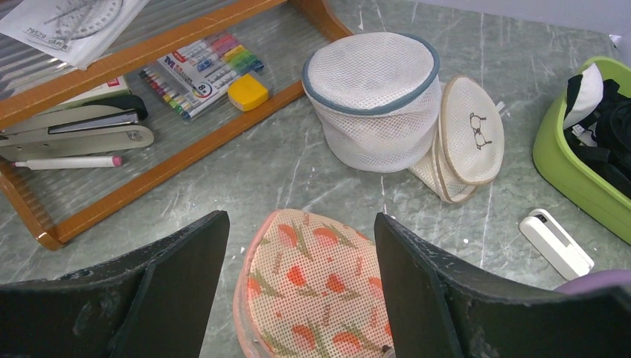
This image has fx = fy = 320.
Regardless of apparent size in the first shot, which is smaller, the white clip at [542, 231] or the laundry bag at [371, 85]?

the white clip

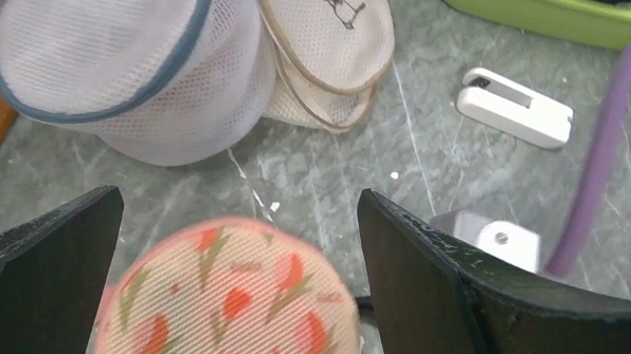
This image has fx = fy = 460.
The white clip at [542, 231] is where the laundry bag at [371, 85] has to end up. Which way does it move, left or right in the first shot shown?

right

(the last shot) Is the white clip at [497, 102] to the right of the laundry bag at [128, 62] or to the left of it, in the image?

right

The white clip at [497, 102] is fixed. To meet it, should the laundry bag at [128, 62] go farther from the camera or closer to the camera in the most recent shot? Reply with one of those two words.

farther

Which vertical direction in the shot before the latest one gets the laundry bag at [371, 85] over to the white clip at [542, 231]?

down

